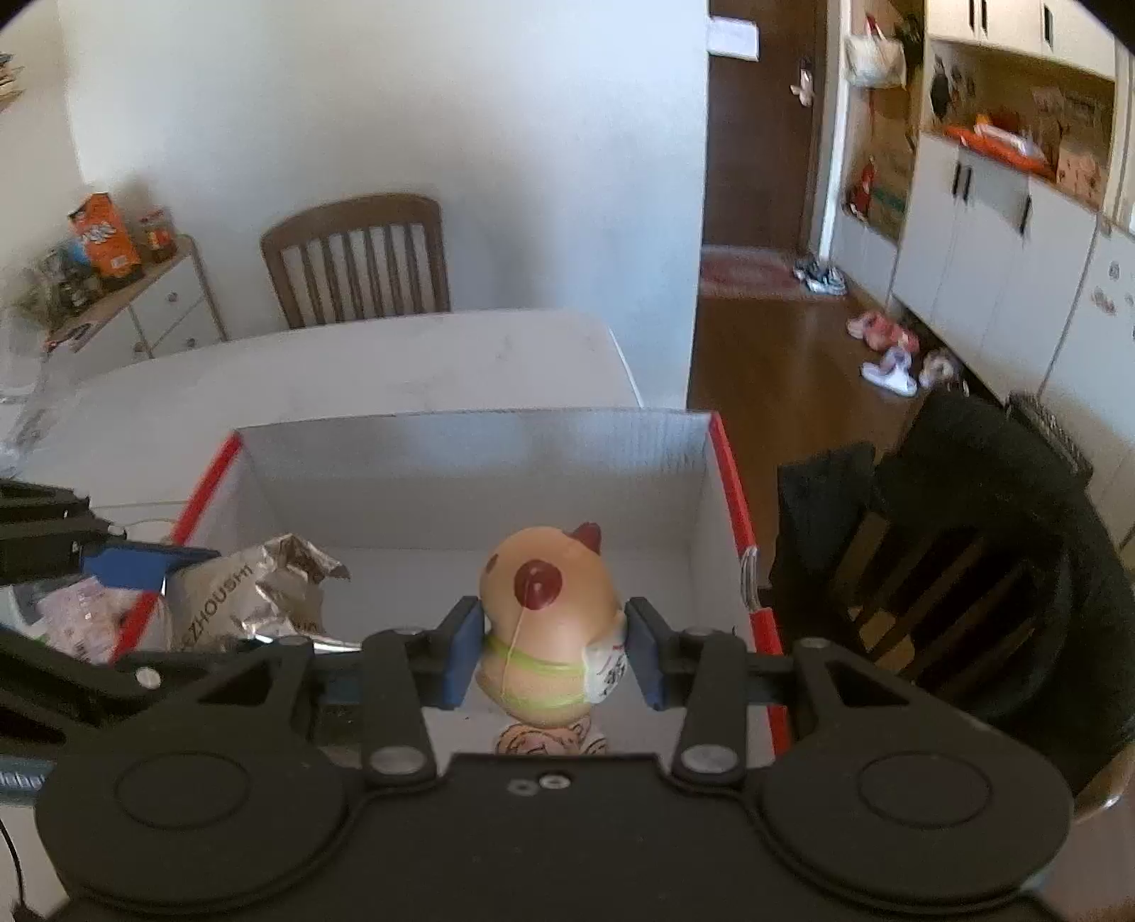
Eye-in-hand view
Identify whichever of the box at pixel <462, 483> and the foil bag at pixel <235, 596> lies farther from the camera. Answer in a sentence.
Of the box at pixel <462, 483> and the foil bag at pixel <235, 596>, the camera is farther from the box.
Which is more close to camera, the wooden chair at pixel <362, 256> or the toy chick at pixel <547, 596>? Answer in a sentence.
Out of the wooden chair at pixel <362, 256> and the toy chick at pixel <547, 596>, closest to the camera is the toy chick.
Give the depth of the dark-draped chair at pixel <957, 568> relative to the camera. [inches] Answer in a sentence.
The distance between the lens and the dark-draped chair at pixel <957, 568> is 17.1 inches.
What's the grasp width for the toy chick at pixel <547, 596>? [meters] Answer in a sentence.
The width across the toy chick at pixel <547, 596> works out to 0.034 meters.
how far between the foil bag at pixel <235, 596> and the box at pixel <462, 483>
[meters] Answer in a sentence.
The box at pixel <462, 483> lies at a distance from the foil bag at pixel <235, 596> of about 0.171 meters.
